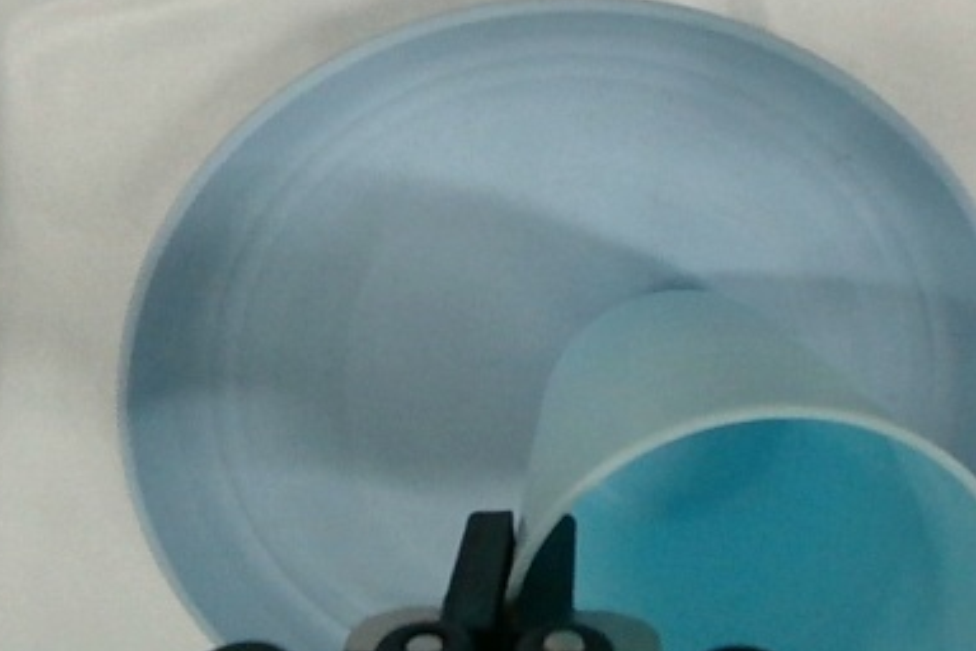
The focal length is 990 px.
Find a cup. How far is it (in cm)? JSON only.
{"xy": [751, 504], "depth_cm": 22.4}
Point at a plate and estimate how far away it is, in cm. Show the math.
Position in the image: (372, 278)
Edge pixels: (122, 409), (965, 195)
Size in the image = √((965 - 122)² + (409 - 195)²) = 870 px
Real size ≈ 18.8 cm
Depth = focal length × real size / size in the image = 990 × 18.8 / 870 = 21.4 cm
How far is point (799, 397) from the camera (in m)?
0.14
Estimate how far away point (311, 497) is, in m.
0.24
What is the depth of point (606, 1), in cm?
19.9
